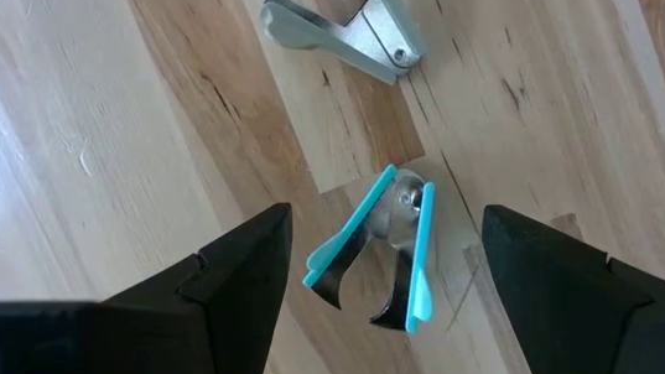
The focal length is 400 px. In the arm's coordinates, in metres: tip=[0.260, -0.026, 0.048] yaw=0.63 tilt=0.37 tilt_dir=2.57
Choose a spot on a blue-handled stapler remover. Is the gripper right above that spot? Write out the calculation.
Blue-handled stapler remover: pixel (391, 217)
Going straight down, the gripper lands at: (396, 214)
Gap right in the picture ~ -0.001 m
Gap up in the picture ~ 0.000 m
Picture right, in the arm's axes = (cos(yaw), sin(yaw)) = (cos(0.63), sin(0.63)) = (0.808, 0.589)
Picture up, in the arm's axes = (-sin(yaw), cos(yaw)) = (-0.589, 0.808)
Move = gap right * picture right + gap up * picture up = -0.001 * (0.808, 0.589) + 0.000 * (-0.589, 0.808) = (-0.001, -0.001) m
Target = tip + move = (0.260, -0.026) + (-0.001, -0.001) = (0.259, -0.027) m
Distance to move = sqrt((-0.001)**2 + (-0.001)**2) = 0.001 m
Lined up (within 0.02 m)? 0.001 < 0.02, so yes
